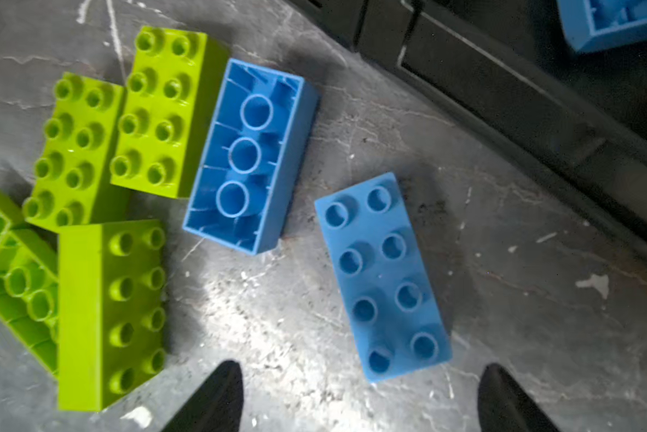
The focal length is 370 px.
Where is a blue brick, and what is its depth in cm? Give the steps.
Location: (364, 222)
Opposite edges: (340, 291), (423, 265)
Apparent size = √((423 − 340)² + (291 − 265)²) = 87 px
True size ≈ 3.0 cm
Distance from the camera = focal length × true size / apparent size = 370 × 3.0 / 87 = 12.8 cm
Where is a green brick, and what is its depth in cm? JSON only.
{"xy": [76, 197], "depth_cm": 15.5}
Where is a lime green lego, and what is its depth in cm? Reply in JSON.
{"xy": [178, 64], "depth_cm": 14.9}
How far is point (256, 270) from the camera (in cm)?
15.8
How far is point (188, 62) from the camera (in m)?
0.149
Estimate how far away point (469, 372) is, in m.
0.140
